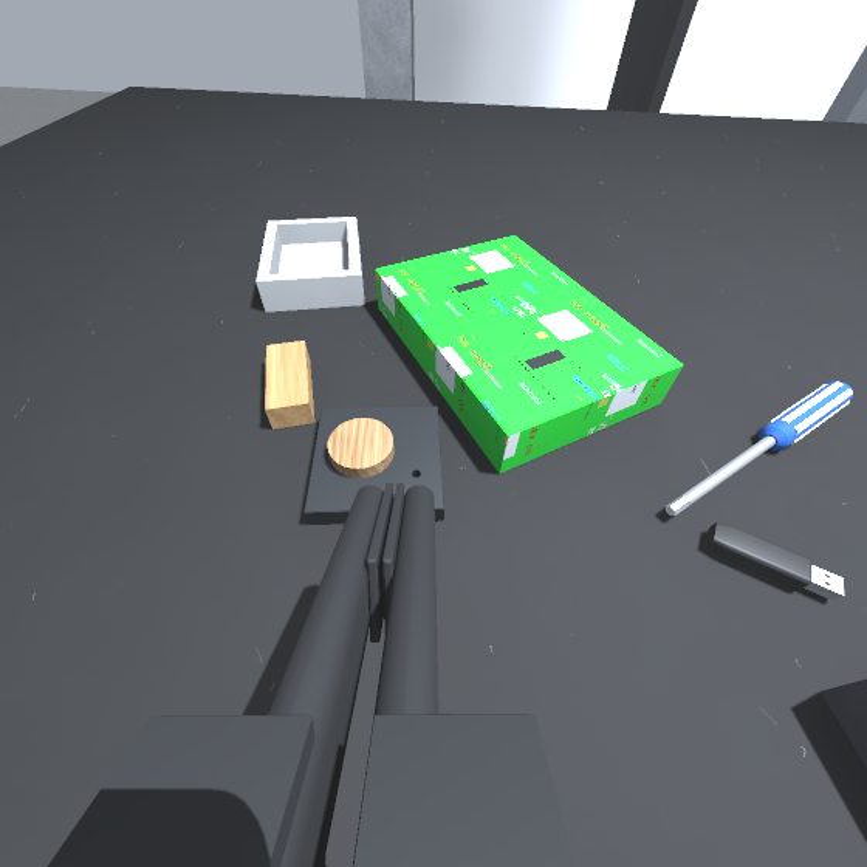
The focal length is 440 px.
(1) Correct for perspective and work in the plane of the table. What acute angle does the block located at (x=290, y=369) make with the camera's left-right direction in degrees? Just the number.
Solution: 77
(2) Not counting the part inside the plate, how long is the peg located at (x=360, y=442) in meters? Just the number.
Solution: 0.007
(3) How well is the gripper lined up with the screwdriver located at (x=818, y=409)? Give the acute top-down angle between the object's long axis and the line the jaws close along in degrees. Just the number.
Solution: 32
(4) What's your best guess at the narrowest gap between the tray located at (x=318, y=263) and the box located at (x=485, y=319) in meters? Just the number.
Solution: 0.011
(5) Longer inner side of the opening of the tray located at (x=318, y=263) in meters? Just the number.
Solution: 0.070
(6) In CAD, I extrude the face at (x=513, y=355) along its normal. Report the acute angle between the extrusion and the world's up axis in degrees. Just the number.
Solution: 0
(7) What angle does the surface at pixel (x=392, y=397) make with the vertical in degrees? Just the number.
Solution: 90
